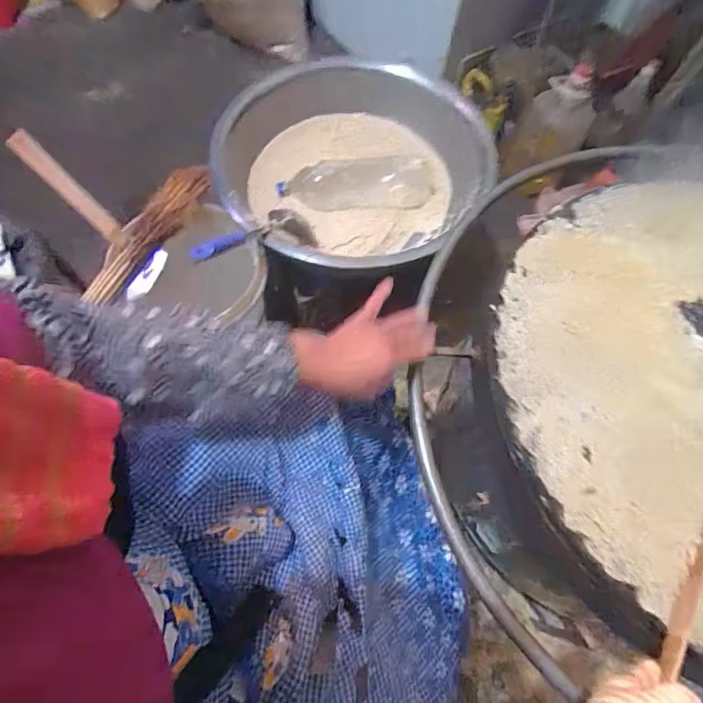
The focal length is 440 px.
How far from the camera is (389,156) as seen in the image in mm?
952

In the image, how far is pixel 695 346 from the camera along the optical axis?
1.779 feet

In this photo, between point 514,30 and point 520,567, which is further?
point 514,30

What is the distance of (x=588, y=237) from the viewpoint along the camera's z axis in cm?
60.1

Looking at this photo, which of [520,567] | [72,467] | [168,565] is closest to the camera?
[72,467]

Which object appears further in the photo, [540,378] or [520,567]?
[520,567]

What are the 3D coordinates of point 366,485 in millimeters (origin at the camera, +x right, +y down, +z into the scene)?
(21, 183, 608)

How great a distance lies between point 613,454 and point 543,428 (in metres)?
0.08

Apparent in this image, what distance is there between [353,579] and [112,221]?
67.3cm

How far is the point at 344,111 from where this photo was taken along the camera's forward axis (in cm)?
108.1

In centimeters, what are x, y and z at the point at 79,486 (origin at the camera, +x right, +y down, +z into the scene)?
(-15.9, 7.9, 26.1)

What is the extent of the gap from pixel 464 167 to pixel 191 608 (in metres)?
1.06

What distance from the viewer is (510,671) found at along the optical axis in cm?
84.6

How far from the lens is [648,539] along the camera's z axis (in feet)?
1.48

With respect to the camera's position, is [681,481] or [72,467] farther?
[681,481]

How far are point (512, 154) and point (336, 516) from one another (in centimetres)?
114.9

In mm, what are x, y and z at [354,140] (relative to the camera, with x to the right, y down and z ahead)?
(7, -483, 1016)

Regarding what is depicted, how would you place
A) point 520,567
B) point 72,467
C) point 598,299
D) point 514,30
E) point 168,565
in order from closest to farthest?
point 72,467
point 168,565
point 598,299
point 520,567
point 514,30

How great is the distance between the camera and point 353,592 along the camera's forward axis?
1.642ft

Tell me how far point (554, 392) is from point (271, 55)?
1774 millimetres

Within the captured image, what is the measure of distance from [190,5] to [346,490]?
2.06 meters

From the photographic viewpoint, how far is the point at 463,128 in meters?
1.03

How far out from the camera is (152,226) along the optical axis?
0.78 meters
